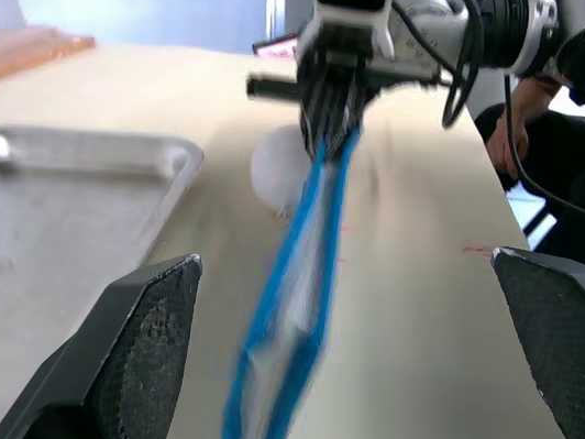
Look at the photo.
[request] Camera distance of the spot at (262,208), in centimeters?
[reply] Approximately 31.2 cm.
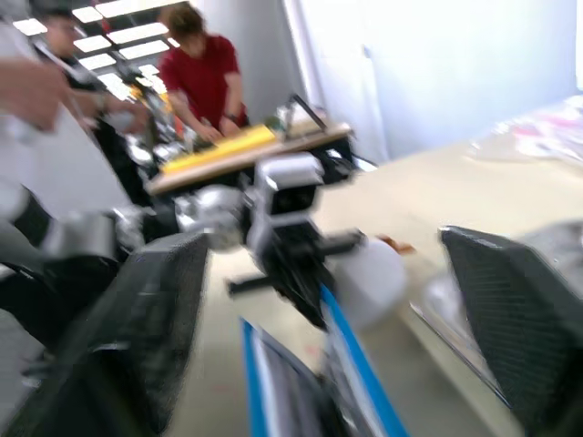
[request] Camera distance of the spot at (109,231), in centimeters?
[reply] Approximately 36.7 cm.
